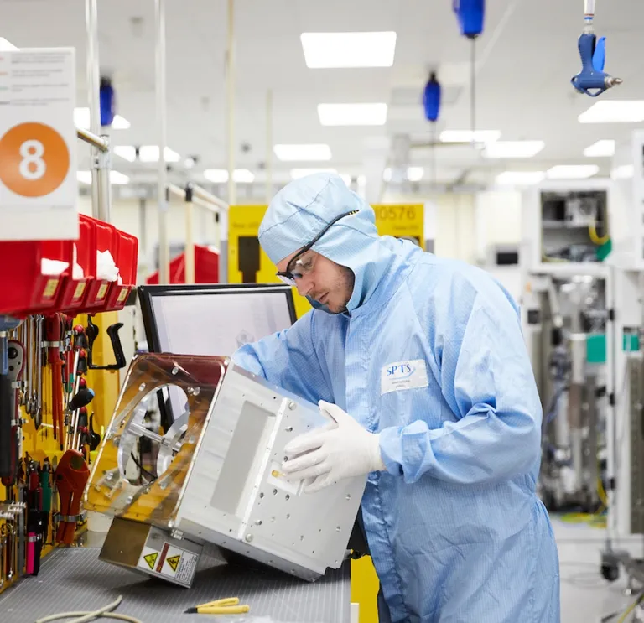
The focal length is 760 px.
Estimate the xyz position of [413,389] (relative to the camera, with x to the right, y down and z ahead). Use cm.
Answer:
(20, 17, 165)

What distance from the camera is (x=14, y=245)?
3.92 feet

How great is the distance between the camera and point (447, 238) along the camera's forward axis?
12938 millimetres

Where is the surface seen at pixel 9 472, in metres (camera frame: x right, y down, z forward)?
(-0.51, 0.26, 1.23)

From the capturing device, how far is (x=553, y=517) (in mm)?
5602

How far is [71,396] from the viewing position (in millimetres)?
1912

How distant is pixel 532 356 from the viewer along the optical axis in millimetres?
5383

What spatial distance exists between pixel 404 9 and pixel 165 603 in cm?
424

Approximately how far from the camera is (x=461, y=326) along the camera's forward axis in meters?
1.64

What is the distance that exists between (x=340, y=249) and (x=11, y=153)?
0.77 meters

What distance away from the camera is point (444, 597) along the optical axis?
1672 millimetres

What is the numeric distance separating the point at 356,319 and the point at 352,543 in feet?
1.69

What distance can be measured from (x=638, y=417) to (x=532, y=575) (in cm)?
296

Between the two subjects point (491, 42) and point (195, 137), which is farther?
point (195, 137)

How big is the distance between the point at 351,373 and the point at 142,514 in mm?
550

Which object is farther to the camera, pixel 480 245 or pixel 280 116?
pixel 480 245

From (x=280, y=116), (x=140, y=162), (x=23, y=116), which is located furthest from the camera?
(x=140, y=162)

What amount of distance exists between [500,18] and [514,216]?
21.8 ft

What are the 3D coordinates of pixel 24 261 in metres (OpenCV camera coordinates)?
(-0.47, -0.08, 1.21)

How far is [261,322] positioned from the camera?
2262mm

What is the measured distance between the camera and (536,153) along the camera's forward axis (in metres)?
9.96

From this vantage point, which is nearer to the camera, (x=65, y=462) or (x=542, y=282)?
(x=65, y=462)

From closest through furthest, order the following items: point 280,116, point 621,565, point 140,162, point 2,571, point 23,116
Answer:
point 23,116 < point 2,571 < point 621,565 < point 280,116 < point 140,162
